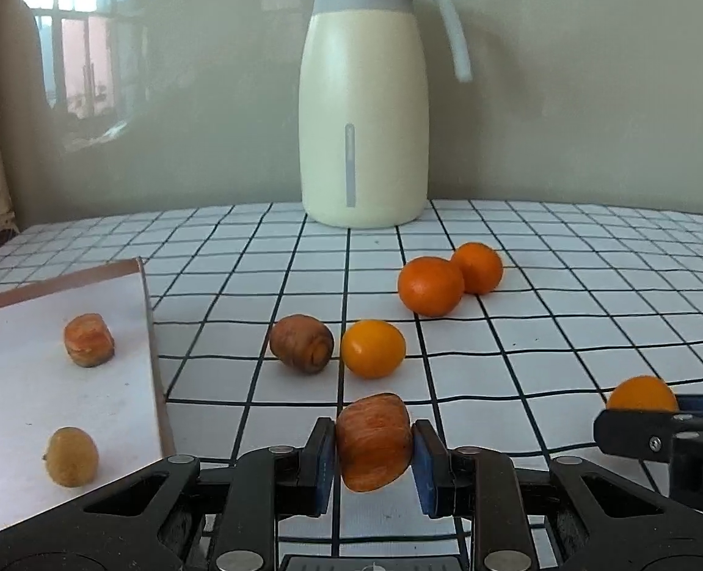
Looking at this photo, what's the depth of the spot at pixel <628, 243>? No need to be exact. -> Around 41 cm.
Depth check: is the spot at pixel <179, 140> in front of the spot at pixel <196, 390> from the camera's point of view? -> Nope.
Looking at this photo, what's the depth of the spot at pixel <590, 512>? No need to be exact. -> Around 7 cm.
